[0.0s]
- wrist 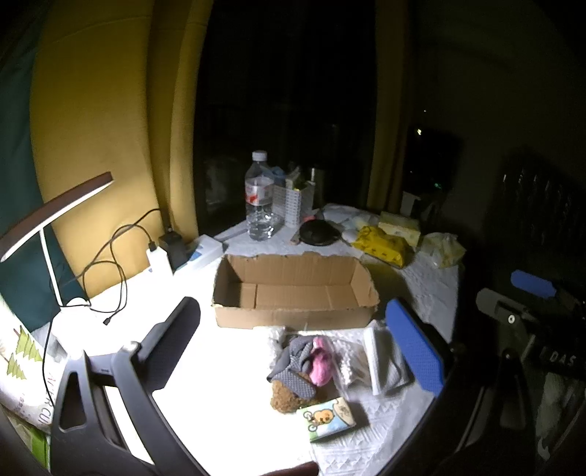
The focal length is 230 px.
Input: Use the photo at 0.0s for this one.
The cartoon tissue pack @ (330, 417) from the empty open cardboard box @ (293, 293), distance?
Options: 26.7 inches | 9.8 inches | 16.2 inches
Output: 9.8 inches
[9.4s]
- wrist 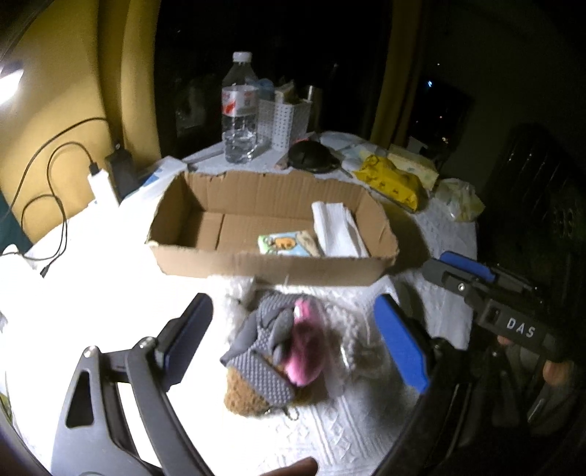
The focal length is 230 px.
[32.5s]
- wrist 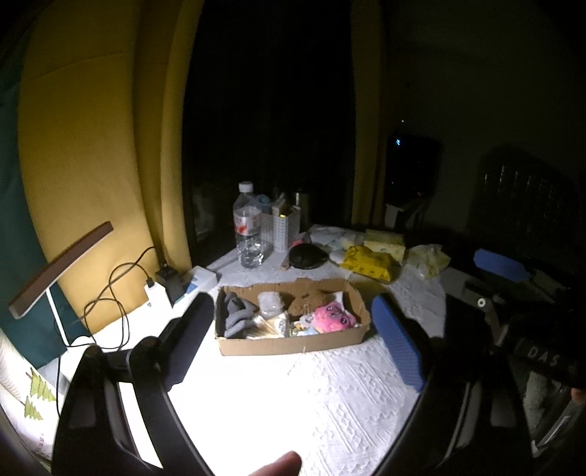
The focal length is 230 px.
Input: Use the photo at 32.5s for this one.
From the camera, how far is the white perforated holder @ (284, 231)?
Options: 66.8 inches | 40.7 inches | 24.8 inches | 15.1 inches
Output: 24.8 inches
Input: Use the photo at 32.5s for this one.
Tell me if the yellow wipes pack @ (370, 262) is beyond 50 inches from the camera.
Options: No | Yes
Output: No
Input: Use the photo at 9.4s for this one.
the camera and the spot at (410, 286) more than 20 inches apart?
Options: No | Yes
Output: No
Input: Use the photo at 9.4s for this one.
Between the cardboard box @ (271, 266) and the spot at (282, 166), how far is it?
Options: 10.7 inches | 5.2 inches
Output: 10.7 inches
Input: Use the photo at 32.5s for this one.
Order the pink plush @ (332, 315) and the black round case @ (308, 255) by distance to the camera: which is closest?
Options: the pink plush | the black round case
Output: the pink plush
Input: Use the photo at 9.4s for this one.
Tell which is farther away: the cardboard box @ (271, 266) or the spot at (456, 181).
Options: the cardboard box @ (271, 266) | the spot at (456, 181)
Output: the spot at (456, 181)
